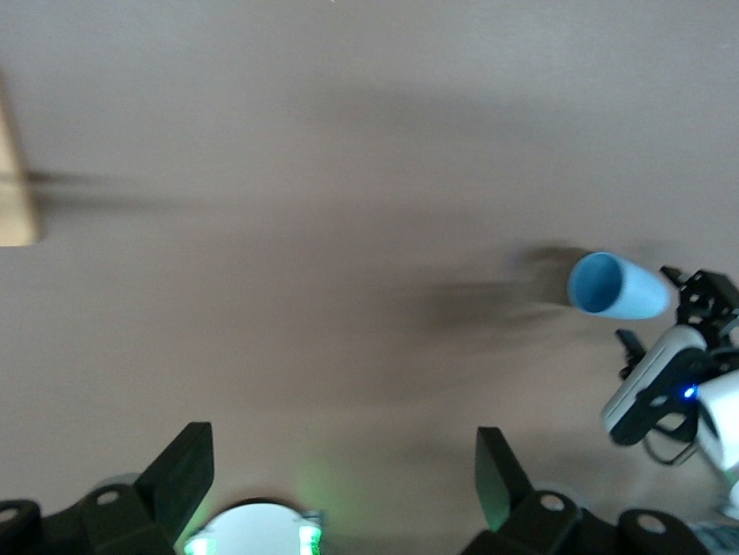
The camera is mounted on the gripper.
true distance point (601,526) to point (215,399)	20.3 inches
nearer item, point (299,165) vs point (215,399)	point (299,165)
point (654,267) distance from viewpoint	24.0 inches
3D dist point (306,49) to point (390,391)	16.5 inches
viewer distance to point (390,391)	23.7 inches
depth of point (601,526)	4.1 inches
